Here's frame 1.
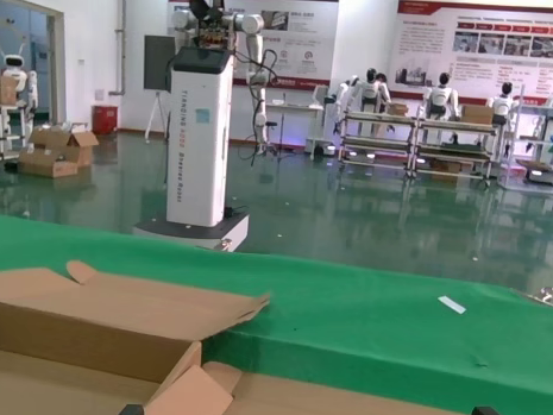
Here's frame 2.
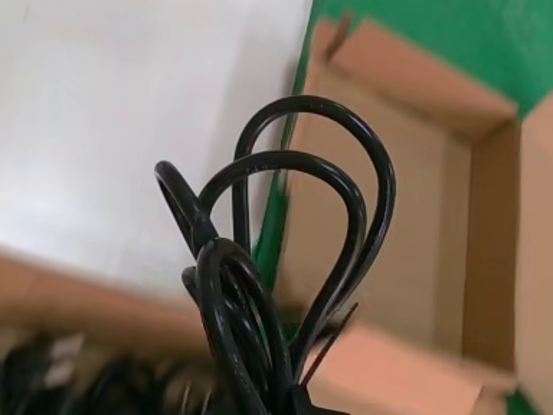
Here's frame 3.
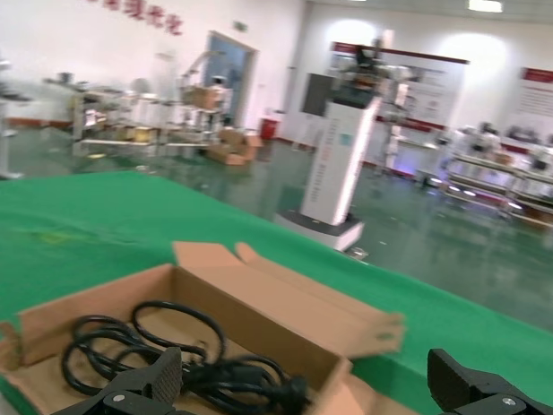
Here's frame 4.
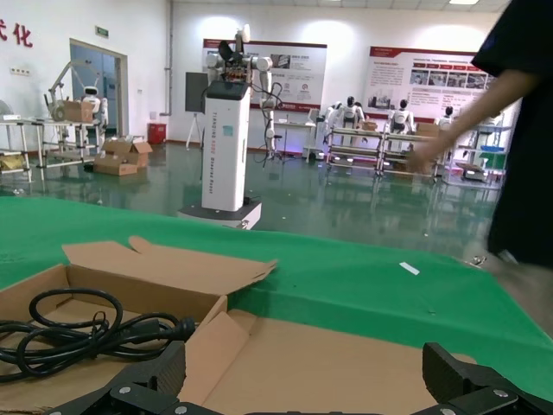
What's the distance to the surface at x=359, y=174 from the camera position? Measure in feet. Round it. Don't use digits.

nineteen feet

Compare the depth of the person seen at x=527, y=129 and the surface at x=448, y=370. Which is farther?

the person seen at x=527, y=129

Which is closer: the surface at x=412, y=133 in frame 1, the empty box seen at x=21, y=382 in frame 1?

the empty box seen at x=21, y=382 in frame 1

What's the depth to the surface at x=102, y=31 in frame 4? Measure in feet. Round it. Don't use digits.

eighteen feet

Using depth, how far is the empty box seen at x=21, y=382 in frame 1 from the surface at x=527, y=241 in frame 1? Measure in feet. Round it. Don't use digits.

thirteen feet

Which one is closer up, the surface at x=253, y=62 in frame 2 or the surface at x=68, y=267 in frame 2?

the surface at x=68, y=267 in frame 2

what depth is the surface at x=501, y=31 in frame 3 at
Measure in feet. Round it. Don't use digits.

eighteen feet

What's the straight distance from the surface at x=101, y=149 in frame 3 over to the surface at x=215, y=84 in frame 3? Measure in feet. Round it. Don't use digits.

seven feet

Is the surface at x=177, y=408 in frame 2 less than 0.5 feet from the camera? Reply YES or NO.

NO

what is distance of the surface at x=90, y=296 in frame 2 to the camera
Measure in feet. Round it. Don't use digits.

one foot

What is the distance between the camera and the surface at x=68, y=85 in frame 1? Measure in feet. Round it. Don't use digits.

twenty-one feet

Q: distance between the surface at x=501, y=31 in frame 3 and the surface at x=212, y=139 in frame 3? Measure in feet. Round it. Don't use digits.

sixteen feet

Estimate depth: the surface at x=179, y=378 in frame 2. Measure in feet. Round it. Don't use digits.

one foot

